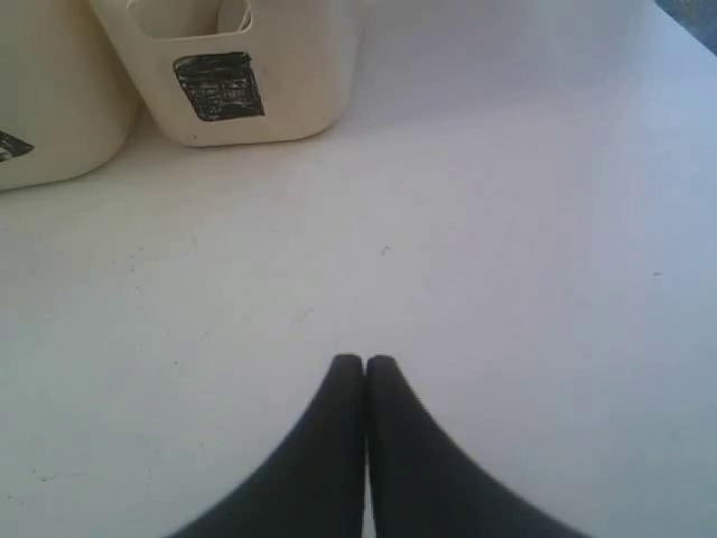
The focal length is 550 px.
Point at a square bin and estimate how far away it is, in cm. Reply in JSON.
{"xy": [223, 85], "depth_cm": 39.3}
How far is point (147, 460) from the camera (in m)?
0.27
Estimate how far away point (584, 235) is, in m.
0.32
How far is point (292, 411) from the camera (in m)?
0.27
